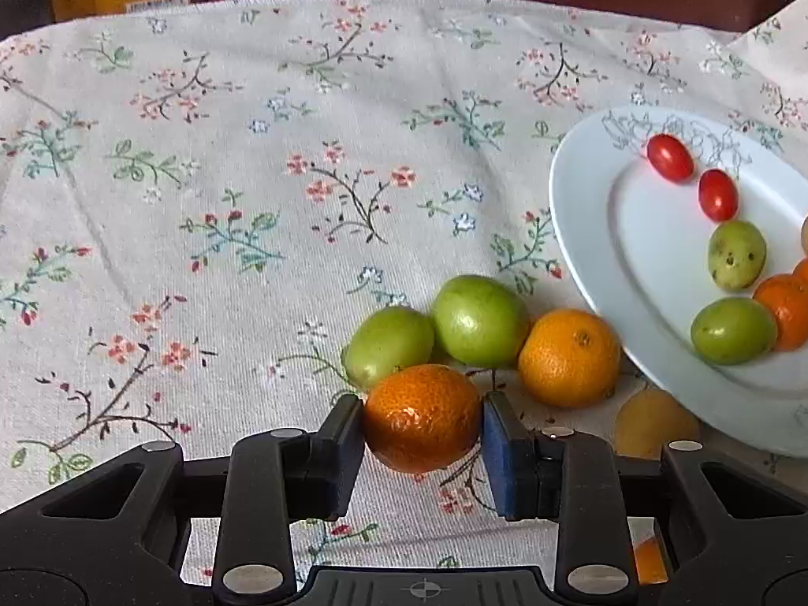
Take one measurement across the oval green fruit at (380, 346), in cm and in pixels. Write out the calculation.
Actual span ≈ 3.1 cm
Opposite edges: (343, 365), (430, 322)
Span in pixels = sqrt((430 - 343)^2 + (365 - 322)^2) = 97 px
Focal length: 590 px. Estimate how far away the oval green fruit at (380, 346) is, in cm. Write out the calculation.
Depth = focal length * actual span / span in pixels = 590 * 3.1 / 97 = 18.9 cm
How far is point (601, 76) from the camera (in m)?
0.324
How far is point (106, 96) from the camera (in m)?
0.254
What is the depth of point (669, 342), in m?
0.205
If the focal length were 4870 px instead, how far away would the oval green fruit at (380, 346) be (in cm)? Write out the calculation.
Depth = focal length * actual span / span in pixels = 4870 * 3.1 / 97 = 155.6 cm
